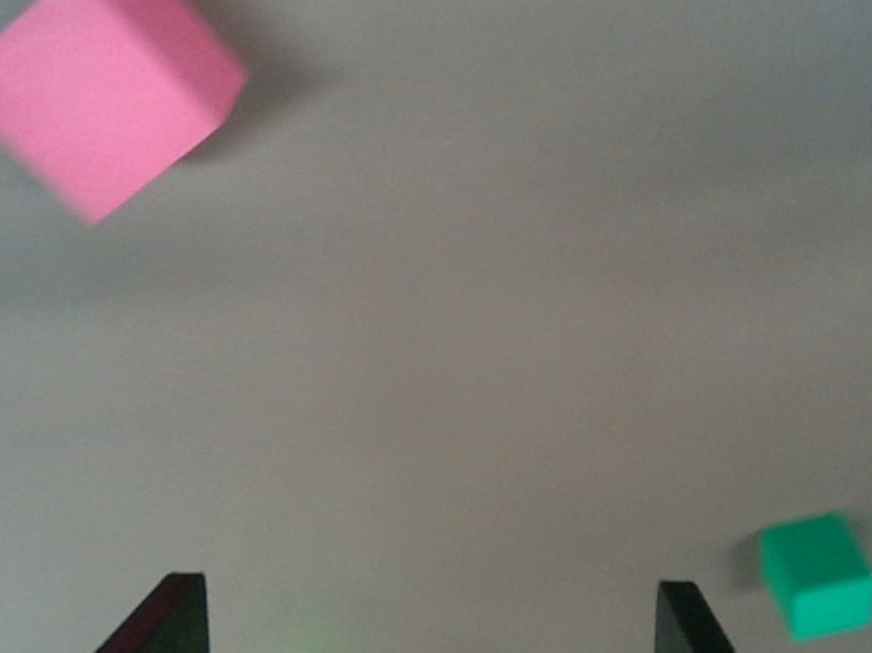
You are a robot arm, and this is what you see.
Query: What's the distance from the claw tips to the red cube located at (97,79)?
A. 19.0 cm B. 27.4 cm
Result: A
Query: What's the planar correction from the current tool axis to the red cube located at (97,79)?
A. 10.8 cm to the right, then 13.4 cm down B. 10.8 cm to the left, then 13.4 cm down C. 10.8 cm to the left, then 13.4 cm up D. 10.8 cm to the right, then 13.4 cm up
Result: C
